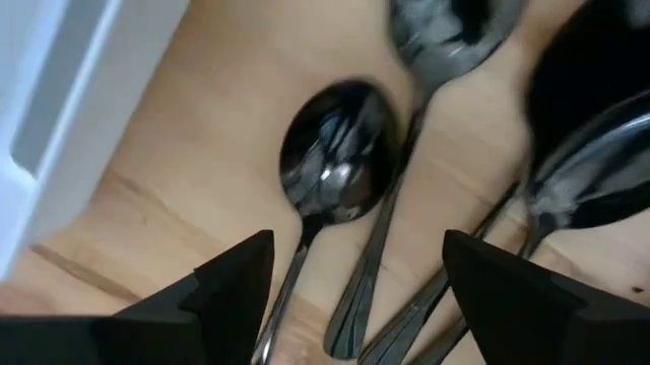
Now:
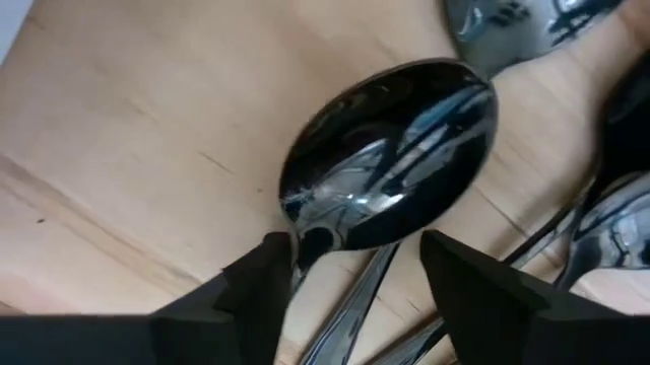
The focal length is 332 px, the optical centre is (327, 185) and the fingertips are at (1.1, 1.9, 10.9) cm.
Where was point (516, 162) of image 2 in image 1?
[476, 154]
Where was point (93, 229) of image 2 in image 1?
[180, 225]
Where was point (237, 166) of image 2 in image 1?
[264, 167]
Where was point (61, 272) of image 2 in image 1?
[155, 257]
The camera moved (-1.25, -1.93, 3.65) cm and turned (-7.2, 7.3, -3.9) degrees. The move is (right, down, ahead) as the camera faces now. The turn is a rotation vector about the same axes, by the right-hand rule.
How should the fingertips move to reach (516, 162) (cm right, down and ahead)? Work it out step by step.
Same point in image 1: (476, 154)
Lens distortion: small
With the camera's turn undone = (476, 154) rotated by (7.2, -7.3, 3.9) degrees = (433, 122)
Shift in x = 433 − 516 = -83 px
Pixels from centre = 433 − 327 = 106 px
Depth = (focal length × move right − pixels from centre × move ahead) ÷ shift = (332 × (-1.25) − 106 × 3.65) ÷ (-83) = (-415 − 386.9) ÷ (-83) = -801.9 ÷ (-83) = 9.7 cm
Right of the camera = (x − centre x) × depth ÷ focal length = (516 − 327) × 9.7 ÷ 332 = 5.5 cm
Down from the camera = (y − centre y) × depth ÷ focal length = (162 − 185) × 9.7 ÷ 332 = -0.7 cm
Offset = (right, down, depth) − fingertips = (5.5, -0.7, 9.7) − (1.1, 1.9, 10.9) = (4.4, -2.6, -1.2) cm
Between the fingers? no
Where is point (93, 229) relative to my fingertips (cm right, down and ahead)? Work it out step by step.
Same point in image 1: (180, 225)
Lens distortion: small
With the camera's turn undone = (180, 225) rotated by (7.2, -7.3, 3.9) degrees = (126, 172)
Shift in y = 172 − 229 = -57 px
Pixels from centre = 172 − 185 = -13 px
Depth = (focal length × move down − pixels from centre × move ahead) ÷ shift = (332 × (-1.93) − (-13) × 3.65) ÷ (-57) = (-640.76 − (-47.45)) ÷ (-57) = -593.31 ÷ (-57) = 10.4 cm
Right of the camera = (x − centre x) × depth ÷ focal length = (93 − 327) × 10.4 ÷ 332 = -7.3 cm
Down from the camera = (y − centre y) × depth ÷ focal length = (229 − 185) × 10.4 ÷ 332 = 1.4 cm
Offset = (right, down, depth) − fingertips = (-7.3, 1.4, 10.4) − (1.1, 1.9, 10.9) = (-8.4, -0.5, -0.5) cm
Between the fingers? no
